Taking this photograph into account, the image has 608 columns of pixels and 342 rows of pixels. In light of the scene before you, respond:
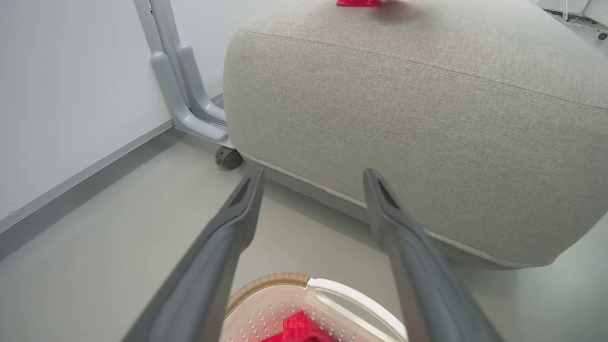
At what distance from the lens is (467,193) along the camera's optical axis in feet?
0.914

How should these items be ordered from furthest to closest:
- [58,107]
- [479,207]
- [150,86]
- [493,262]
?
[150,86] > [58,107] > [493,262] > [479,207]

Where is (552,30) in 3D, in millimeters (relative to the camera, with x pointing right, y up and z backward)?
(310, 176, -282)

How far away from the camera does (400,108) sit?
0.272 meters

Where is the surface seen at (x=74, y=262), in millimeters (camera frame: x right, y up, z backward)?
(-385, -154, -404)

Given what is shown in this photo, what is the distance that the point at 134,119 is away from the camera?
1.712ft

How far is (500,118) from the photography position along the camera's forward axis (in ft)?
0.775

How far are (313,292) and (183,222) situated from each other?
327mm

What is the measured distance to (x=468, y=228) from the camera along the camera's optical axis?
0.303 meters

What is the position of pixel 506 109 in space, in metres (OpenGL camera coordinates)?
(0.199, 0.060, -0.234)

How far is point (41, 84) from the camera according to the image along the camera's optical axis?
1.199ft

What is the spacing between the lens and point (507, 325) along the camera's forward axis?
1.149 ft

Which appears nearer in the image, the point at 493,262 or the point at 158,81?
the point at 493,262

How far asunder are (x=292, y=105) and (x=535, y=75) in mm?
267

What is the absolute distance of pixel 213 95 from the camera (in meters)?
0.691

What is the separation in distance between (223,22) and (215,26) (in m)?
0.033

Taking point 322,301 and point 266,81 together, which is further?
point 266,81

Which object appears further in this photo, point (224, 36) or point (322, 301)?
point (224, 36)

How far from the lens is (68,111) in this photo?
411 mm

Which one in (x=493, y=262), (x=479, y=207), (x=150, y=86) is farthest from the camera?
(x=150, y=86)

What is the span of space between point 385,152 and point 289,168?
16.3 centimetres

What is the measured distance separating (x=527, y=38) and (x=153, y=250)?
2.015 feet

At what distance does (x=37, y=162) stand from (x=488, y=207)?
0.671m
